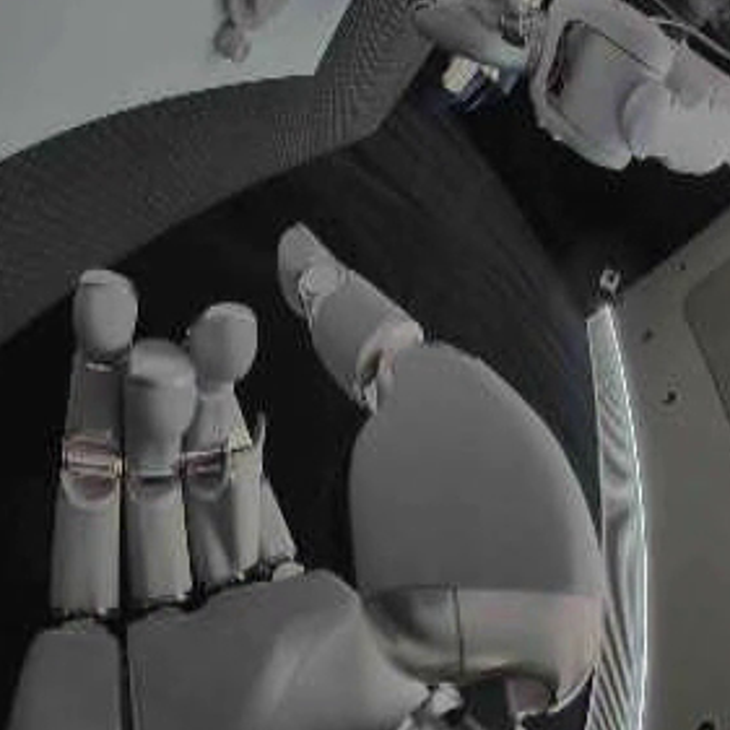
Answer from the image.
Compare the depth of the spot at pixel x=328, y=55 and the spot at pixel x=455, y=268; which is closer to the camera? It looks like the spot at pixel x=328, y=55 is nearer.
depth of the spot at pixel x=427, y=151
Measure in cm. Around 160.2 centimeters.
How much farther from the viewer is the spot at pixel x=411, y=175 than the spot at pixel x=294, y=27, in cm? Depth difference is 115.8 centimeters.
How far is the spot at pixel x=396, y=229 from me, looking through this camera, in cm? It's roughly 116.3 centimeters from the lens.
